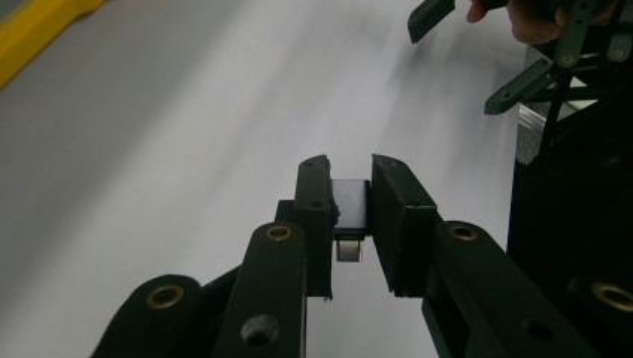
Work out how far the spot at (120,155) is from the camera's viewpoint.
7.3 inches

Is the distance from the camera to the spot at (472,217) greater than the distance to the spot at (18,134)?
yes

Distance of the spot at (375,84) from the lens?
10.2 inches

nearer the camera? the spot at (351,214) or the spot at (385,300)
the spot at (351,214)

